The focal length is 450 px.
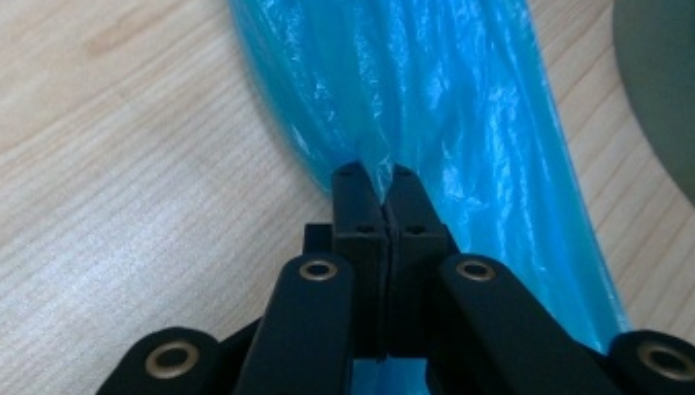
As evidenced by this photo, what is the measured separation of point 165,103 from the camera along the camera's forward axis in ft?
0.394

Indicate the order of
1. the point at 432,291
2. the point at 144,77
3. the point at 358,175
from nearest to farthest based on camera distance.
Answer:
the point at 432,291, the point at 358,175, the point at 144,77

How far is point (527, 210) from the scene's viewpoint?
0.336 feet

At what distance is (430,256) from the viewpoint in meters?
0.081

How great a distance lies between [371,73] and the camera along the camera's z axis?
0.116 meters

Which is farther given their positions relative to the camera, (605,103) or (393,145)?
(605,103)

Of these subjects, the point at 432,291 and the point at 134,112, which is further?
the point at 134,112

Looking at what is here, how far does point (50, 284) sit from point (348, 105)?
0.084 metres

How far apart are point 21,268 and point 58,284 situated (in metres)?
0.010

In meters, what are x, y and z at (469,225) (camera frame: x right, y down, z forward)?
(0.027, 0.006, 0.102)

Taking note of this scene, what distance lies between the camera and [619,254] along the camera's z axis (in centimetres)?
12.1

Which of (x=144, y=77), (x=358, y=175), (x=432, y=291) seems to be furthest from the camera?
(x=144, y=77)

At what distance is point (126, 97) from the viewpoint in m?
0.119

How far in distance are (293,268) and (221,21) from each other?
0.283 ft

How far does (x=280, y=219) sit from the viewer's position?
4.49 inches

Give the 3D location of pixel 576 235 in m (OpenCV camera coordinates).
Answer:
(0.051, 0.008, 0.101)

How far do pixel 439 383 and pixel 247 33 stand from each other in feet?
0.309

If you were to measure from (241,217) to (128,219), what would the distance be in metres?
0.028

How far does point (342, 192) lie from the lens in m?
0.093

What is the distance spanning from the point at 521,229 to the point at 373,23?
0.216 feet

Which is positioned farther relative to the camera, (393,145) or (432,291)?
(393,145)

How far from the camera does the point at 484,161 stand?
4.22 inches

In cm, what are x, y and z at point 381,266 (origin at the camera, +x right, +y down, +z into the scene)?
(0.6, 1.2, 8.2)
